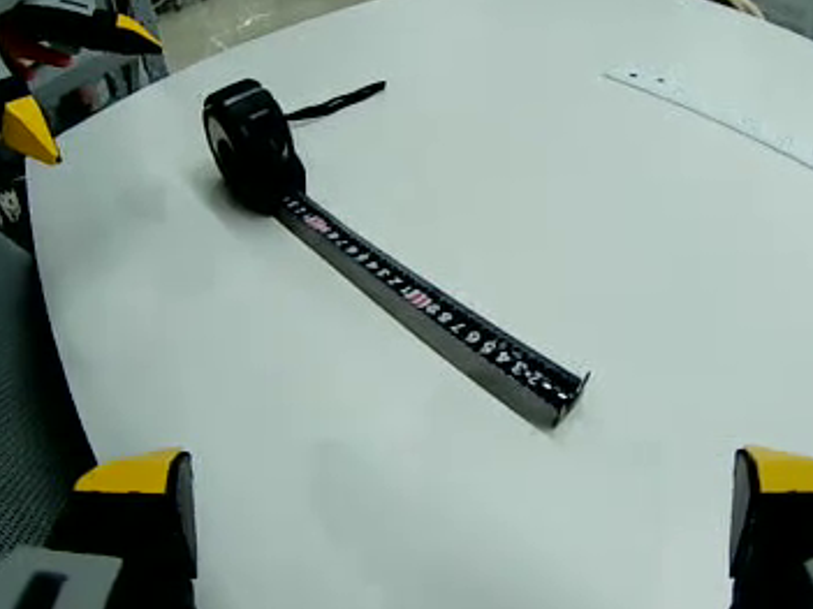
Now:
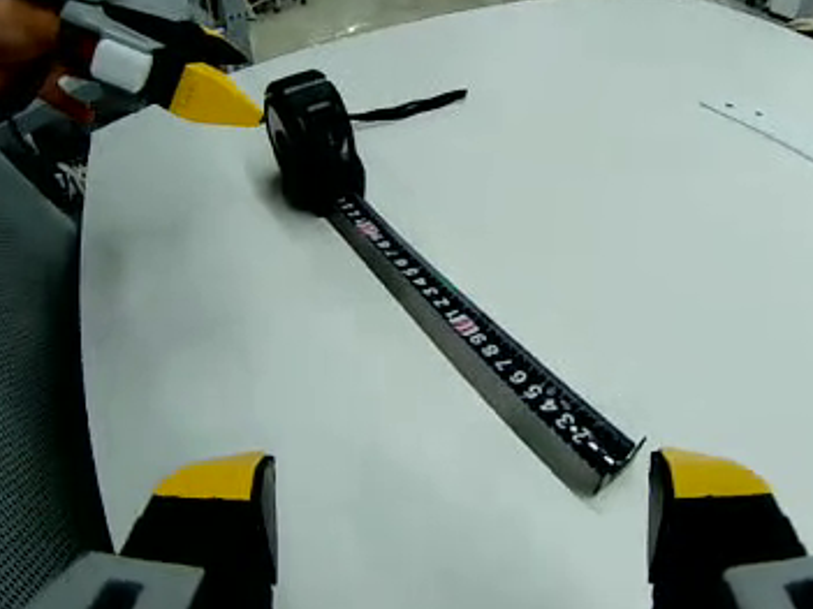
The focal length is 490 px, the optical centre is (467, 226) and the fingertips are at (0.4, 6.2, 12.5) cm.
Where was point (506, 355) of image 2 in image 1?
[459, 320]
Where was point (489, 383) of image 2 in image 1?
[450, 345]
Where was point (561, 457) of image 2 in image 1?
[521, 398]
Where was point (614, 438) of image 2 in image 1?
[563, 376]
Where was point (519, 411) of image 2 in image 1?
[480, 365]
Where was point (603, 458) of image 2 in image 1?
[556, 394]
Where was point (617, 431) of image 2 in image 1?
[563, 370]
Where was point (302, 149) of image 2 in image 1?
[245, 155]
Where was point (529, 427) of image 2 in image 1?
[490, 377]
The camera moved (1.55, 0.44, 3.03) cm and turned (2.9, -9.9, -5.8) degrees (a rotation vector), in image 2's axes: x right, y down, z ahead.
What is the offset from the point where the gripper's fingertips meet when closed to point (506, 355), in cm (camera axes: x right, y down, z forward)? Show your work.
In image 1: (459, 320)
Lens distortion: too large to triangulate
Estimated depth ≈ 21.7 cm
Right of the camera ≈ 1.7 cm
Down from the camera ≈ 5.9 cm
From the fingertips = (right, down, depth) − fingertips = (1.7, 5.9, 21.7) − (0.4, 6.2, 12.5) = (1.3, -0.3, 9.2) cm
Would closing now pinch that exact spot? no
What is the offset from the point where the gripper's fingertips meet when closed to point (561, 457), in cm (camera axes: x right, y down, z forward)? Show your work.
In image 1: (521, 398)
Lens distortion: too large to triangulate
Estimated depth ≈ 17.9 cm
Right of the camera ≈ 3.8 cm
Down from the camera ≈ 9.3 cm
From the fingertips = (right, down, depth) − fingertips = (3.8, 9.3, 17.9) − (0.4, 6.2, 12.5) = (3.4, 3.1, 5.4) cm
Would closing now pinch that exact spot? no
